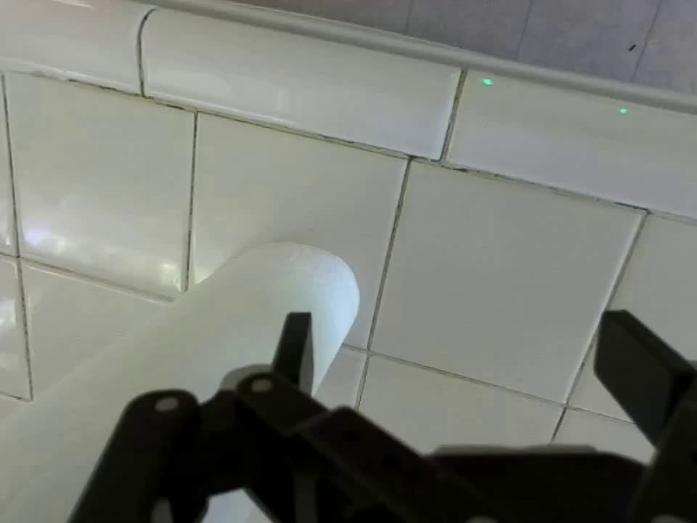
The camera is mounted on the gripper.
Find the distance between the point at (502, 415) and the camera. No need to be exact.
The point at (502, 415) has a depth from the camera of 30 cm.
farther from camera: the point at (661, 173) or the point at (209, 405)?
Out of the point at (661, 173) and the point at (209, 405), the one further from the camera is the point at (661, 173).
How far do you reckon the point at (106, 130) is from the point at (661, 173)? No need to be exact.
Taking depth into account, the point at (106, 130) and the point at (661, 173) are 27 cm apart.
how far away is the point at (526, 484) from the camera in this shot
No need to be exact.
In this image, the depth of the point at (526, 484) is roughly 9 cm.
Depth estimate for the point at (124, 237), please. No need to be exact.
The depth of the point at (124, 237) is 31 cm.
Depth reading at the point at (272, 19)? No need to be exact.
The distance from the camera to the point at (272, 19) is 26 cm.
